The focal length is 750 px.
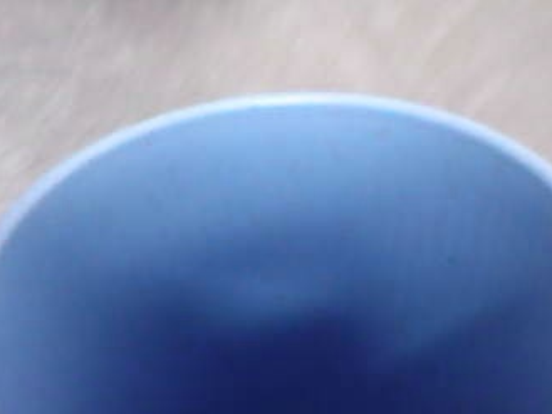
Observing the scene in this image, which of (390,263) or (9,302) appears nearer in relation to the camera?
(9,302)

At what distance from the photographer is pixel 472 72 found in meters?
0.30

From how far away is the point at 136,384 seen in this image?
118 millimetres

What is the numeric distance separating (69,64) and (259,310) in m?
0.13

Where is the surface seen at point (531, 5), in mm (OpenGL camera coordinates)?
(107, 85, -319)

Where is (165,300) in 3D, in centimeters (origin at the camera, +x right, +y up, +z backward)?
(-1.7, -1.5, -11.8)

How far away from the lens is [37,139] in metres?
0.22

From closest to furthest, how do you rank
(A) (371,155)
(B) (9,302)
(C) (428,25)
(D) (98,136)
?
(B) (9,302), (A) (371,155), (D) (98,136), (C) (428,25)

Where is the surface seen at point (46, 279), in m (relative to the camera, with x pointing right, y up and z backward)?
(-0.029, -0.009, -0.097)

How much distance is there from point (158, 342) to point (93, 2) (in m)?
0.14

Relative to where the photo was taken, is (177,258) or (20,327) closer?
(20,327)

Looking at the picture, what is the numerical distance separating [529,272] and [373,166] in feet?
0.09

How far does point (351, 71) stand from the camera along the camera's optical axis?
0.27m

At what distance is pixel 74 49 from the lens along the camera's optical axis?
226 millimetres

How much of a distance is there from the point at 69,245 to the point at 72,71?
0.14 metres

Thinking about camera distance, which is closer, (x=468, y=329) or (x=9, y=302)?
(x=9, y=302)

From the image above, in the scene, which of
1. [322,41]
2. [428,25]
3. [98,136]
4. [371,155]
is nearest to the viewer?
[371,155]

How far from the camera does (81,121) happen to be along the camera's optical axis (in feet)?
0.73

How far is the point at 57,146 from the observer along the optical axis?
0.22m

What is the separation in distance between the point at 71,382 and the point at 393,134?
56 millimetres

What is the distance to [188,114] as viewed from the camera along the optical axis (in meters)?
0.11

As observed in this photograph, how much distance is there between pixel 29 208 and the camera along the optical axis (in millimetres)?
93

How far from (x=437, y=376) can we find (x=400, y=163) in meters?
0.04
